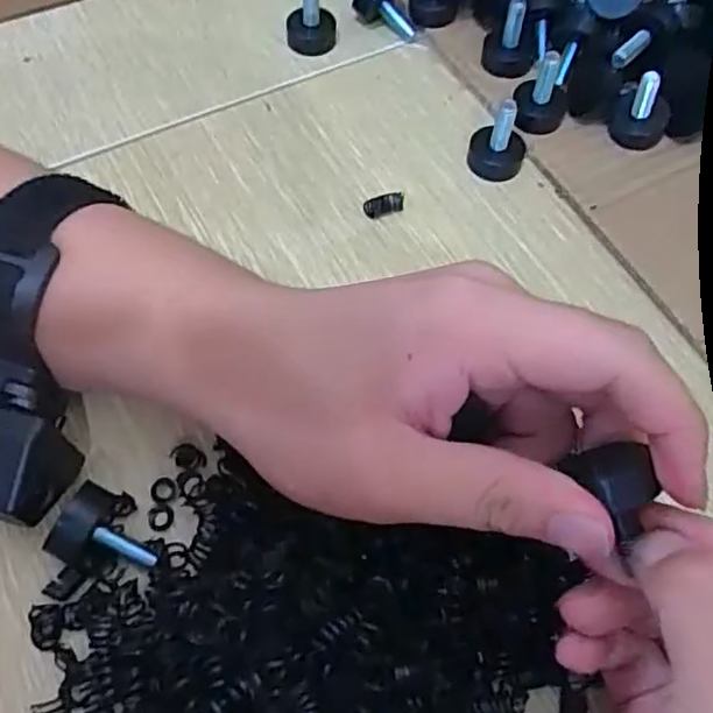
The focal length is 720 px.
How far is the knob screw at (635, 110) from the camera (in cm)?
31.9
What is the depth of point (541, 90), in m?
0.311
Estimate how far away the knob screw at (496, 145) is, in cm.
31.3
